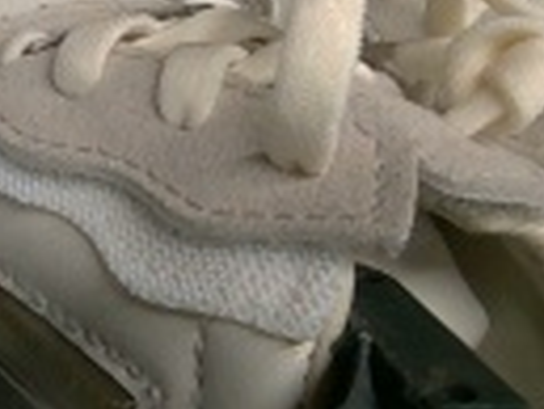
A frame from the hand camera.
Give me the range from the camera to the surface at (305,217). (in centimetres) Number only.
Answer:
8
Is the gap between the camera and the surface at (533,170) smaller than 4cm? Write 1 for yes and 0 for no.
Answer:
0
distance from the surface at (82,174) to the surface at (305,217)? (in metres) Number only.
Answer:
0.02
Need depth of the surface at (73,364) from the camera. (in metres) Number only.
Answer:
0.08
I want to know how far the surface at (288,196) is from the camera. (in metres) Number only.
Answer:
0.09
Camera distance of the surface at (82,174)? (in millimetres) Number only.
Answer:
89
